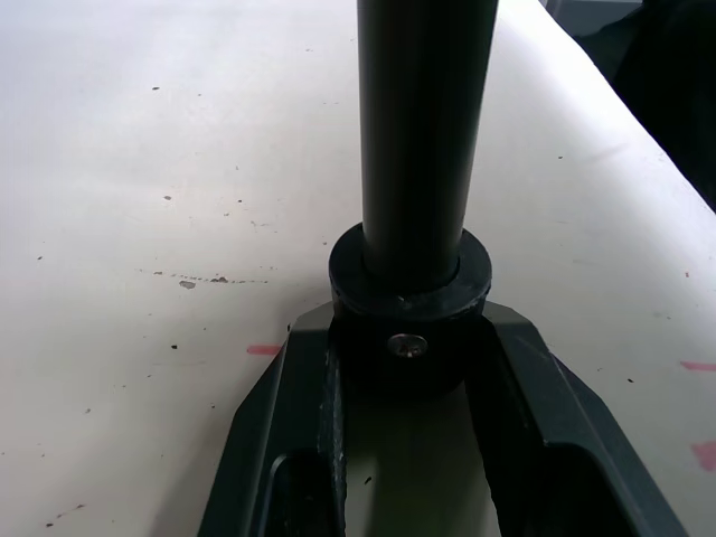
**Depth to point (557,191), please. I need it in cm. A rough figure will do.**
The camera is 15 centimeters from point (557,191).

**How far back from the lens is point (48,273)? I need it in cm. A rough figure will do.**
It's about 12 centimeters away.

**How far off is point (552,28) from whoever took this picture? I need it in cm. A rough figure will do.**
It's about 26 centimeters away.

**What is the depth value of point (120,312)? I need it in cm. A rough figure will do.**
Around 11 centimeters.

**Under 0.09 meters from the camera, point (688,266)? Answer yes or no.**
no

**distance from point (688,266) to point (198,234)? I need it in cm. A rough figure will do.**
About 14 centimeters apart.

